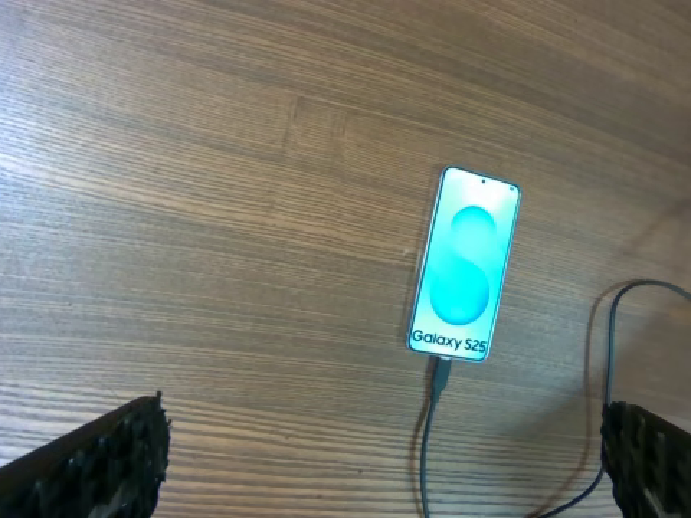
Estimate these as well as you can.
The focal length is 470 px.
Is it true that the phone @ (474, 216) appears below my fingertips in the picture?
No
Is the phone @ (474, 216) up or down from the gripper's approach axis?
Down
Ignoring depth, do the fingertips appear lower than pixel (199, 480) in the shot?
No
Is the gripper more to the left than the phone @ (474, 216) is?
Yes
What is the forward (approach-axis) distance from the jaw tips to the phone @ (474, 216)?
27.6 cm
